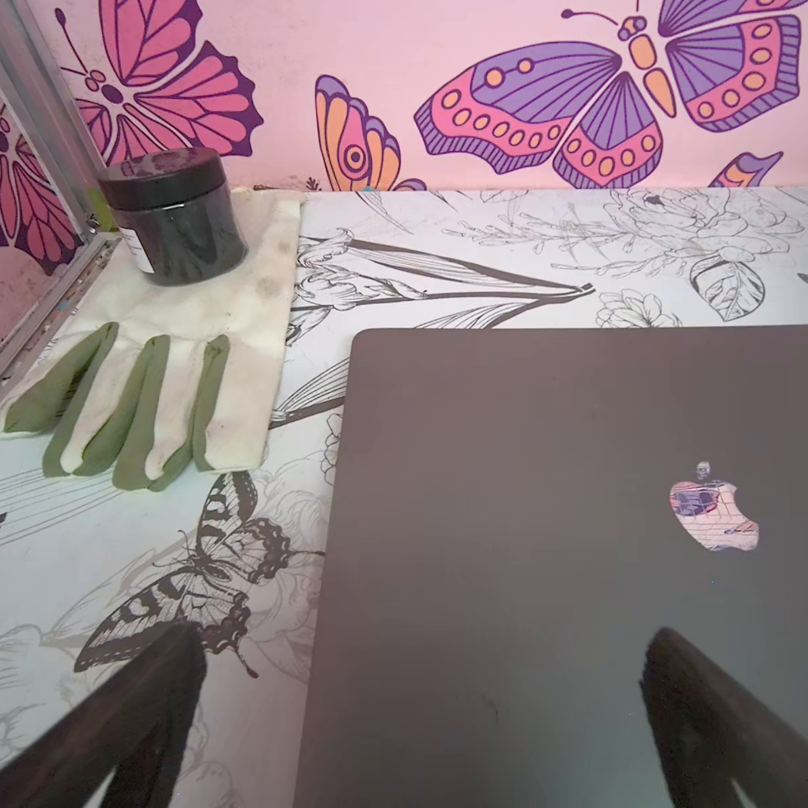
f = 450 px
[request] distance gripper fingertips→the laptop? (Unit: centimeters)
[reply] 17.1 cm
